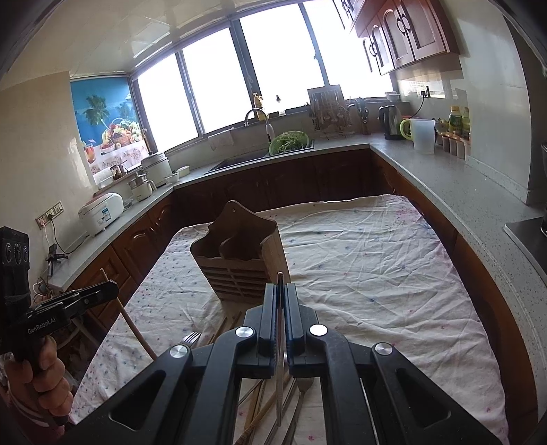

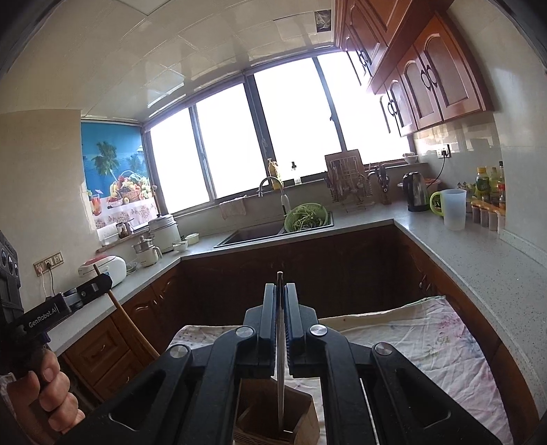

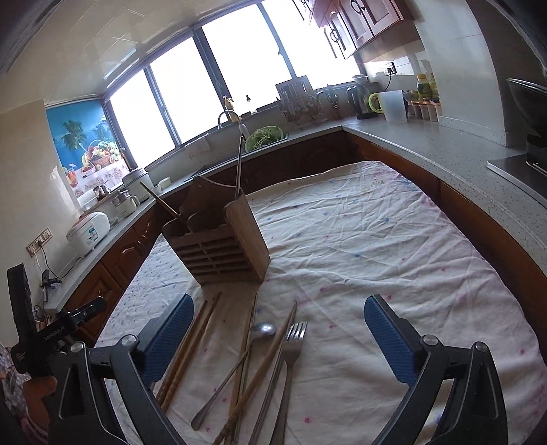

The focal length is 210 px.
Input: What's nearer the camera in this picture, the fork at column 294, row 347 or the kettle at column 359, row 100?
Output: That's the fork.
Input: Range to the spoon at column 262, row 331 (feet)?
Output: 0.8 ft or so.
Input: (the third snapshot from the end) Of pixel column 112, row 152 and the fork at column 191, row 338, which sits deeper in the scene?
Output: Pixel column 112, row 152, I'd say.
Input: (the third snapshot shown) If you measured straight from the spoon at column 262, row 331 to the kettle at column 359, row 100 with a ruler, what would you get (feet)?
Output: roughly 4.5 ft
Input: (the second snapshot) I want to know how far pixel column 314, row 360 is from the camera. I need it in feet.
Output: Around 0.2 ft.
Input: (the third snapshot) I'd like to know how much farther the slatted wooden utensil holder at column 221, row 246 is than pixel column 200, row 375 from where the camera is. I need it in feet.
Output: The slatted wooden utensil holder at column 221, row 246 is farther by 0.3 ft.
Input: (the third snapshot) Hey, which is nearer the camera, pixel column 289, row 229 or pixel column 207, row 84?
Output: Pixel column 289, row 229 is the nearer one.
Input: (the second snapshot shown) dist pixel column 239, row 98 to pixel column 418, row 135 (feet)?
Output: Approximately 5.5 ft.
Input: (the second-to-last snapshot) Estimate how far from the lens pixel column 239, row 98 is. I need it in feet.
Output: Close to 6.0 ft.
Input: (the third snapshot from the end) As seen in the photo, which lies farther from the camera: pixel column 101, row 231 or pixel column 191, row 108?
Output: Pixel column 191, row 108 is the farther one.
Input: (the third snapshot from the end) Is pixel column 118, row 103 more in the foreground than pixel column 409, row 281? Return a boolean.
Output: false
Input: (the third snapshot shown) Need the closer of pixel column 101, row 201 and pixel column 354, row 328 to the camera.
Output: Closer: pixel column 354, row 328
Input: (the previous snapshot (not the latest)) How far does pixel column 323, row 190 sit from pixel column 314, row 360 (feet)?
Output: Roughly 5.4 ft in a straight line.
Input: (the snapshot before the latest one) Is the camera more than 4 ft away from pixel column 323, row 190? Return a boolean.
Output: true
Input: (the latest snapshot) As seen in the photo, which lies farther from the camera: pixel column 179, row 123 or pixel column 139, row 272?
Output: Pixel column 179, row 123 is the farther one.
